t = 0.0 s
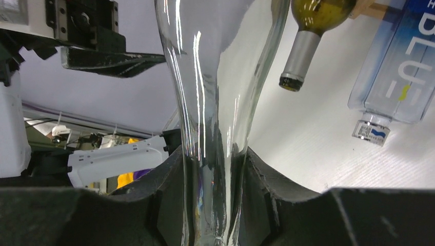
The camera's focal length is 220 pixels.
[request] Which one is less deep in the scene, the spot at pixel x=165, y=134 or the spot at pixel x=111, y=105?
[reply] the spot at pixel x=165, y=134
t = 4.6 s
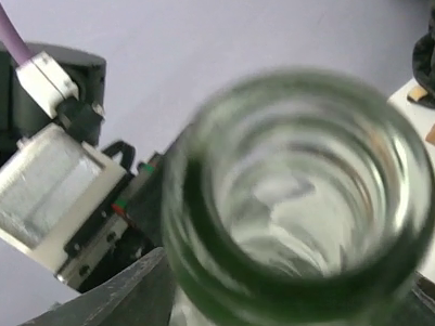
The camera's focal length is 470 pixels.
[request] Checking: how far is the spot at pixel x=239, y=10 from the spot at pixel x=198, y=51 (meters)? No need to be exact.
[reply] roughly 0.07 m
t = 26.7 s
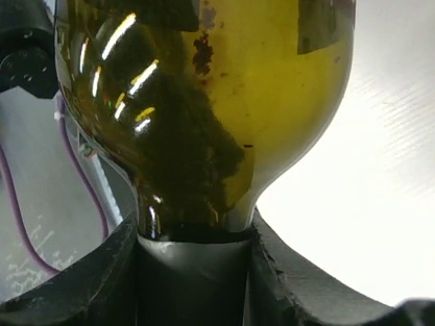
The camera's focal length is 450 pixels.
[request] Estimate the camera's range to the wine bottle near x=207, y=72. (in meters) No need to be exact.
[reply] roughly 0.09 m
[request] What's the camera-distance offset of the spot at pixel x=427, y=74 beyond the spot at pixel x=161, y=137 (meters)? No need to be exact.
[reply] roughly 0.16 m
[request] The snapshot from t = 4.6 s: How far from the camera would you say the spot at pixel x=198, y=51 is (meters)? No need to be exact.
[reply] roughly 0.62 m
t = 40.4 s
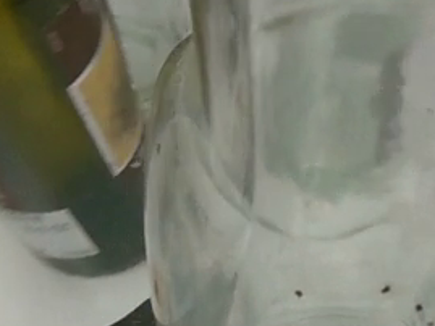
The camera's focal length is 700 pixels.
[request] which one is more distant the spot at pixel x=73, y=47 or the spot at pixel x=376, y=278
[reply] the spot at pixel x=73, y=47
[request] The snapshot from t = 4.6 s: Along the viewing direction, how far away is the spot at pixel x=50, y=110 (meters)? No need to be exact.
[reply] roughly 0.20 m
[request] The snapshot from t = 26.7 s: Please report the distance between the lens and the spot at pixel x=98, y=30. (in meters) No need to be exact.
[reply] roughly 0.10 m
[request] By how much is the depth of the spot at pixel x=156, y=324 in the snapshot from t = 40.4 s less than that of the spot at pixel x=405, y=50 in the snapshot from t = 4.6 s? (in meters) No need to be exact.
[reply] 0.60 m
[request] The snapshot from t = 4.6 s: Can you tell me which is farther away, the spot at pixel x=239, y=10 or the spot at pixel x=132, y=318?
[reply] the spot at pixel x=239, y=10
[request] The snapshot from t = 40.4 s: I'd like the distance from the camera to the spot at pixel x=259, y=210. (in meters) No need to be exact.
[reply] roughly 0.09 m
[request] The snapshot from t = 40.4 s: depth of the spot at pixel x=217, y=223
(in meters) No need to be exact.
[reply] roughly 0.09 m
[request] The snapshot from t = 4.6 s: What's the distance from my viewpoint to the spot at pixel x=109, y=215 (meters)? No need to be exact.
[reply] roughly 0.24 m
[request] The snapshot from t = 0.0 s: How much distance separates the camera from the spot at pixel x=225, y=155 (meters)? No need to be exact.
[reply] roughly 0.11 m
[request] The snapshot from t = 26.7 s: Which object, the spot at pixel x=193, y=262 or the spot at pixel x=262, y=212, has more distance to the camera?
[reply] the spot at pixel x=262, y=212
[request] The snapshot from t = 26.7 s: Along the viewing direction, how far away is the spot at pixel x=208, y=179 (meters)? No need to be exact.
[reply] roughly 0.10 m
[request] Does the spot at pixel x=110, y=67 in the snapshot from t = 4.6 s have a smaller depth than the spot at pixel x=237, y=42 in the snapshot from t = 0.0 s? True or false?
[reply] false
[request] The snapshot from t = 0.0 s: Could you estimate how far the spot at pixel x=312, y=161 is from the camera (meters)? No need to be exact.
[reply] roughly 0.38 m
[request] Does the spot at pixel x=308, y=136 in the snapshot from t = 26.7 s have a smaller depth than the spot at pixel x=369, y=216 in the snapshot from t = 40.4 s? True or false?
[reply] false
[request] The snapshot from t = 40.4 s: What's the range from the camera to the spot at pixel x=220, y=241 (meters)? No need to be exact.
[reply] roughly 0.09 m
